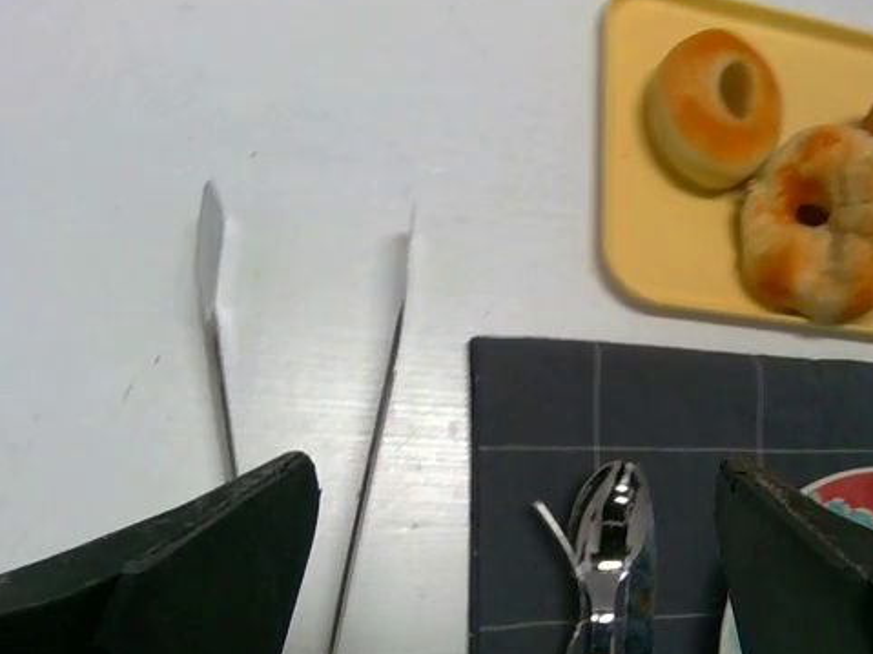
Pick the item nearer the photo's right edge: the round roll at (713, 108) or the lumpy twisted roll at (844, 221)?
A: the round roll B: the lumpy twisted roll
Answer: B
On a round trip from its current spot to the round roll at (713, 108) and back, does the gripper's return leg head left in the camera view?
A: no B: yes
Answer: B
